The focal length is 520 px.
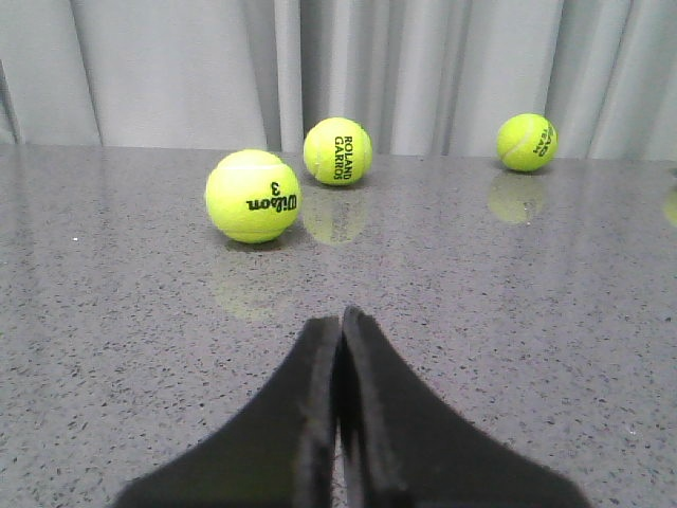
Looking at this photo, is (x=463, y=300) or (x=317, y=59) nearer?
(x=463, y=300)

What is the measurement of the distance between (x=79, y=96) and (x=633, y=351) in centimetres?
60.5

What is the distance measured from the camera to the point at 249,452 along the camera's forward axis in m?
0.066

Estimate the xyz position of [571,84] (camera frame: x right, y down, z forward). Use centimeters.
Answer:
(29.5, -18.6, 66.3)

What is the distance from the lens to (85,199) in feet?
1.516

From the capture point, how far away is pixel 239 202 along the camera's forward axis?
13.80 inches

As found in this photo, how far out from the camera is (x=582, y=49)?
0.640 meters

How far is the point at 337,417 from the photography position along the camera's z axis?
0.337ft

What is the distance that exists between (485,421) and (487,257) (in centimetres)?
17.6

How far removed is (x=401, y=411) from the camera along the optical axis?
0.077m

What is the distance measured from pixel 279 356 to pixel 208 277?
9.7 centimetres

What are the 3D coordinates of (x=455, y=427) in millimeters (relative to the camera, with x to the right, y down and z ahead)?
(16, 27, 72)

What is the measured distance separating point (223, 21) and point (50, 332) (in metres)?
0.428

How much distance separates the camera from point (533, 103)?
65.2 centimetres

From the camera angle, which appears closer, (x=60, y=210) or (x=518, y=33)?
(x=60, y=210)

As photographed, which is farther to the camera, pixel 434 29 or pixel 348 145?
pixel 434 29

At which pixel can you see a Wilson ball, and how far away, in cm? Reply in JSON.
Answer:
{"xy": [252, 195], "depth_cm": 35.0}

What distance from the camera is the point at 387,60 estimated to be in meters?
0.633
